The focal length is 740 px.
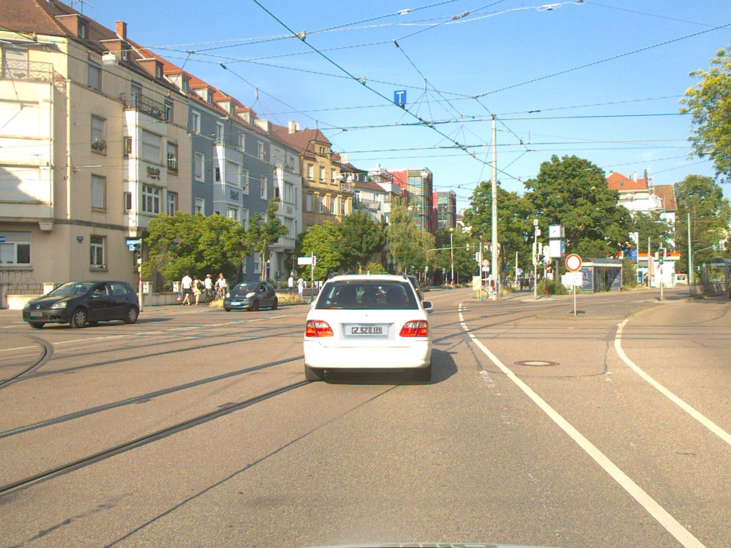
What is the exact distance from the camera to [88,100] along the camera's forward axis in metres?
43.4

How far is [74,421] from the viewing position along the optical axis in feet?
25.6

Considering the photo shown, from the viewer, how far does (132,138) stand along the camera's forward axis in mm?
46842

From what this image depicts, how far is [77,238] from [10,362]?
3067cm

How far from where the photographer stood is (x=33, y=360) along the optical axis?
1402 centimetres

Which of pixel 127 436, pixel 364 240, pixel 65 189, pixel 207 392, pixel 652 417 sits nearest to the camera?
pixel 127 436

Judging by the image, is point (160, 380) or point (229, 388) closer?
point (229, 388)

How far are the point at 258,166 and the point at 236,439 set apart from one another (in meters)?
62.8

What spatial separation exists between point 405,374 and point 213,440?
345cm

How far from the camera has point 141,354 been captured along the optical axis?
15.0 metres

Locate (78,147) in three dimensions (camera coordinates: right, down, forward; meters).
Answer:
(-16.22, -6.81, 42.48)

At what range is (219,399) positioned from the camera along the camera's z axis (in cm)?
909

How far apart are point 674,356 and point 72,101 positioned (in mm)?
37613

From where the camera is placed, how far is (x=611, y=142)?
2169 cm

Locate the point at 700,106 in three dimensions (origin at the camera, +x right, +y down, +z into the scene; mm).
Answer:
(14570, -6964, 31471)

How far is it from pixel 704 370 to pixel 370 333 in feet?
19.4

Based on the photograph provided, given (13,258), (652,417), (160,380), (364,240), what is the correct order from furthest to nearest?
(364,240) → (13,258) → (160,380) → (652,417)

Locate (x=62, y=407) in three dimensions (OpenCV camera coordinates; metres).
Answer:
(-3.54, 1.49, 8.82)

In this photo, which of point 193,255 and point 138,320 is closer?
point 138,320

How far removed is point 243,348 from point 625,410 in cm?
927

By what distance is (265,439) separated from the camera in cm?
696

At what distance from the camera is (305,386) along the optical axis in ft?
32.7
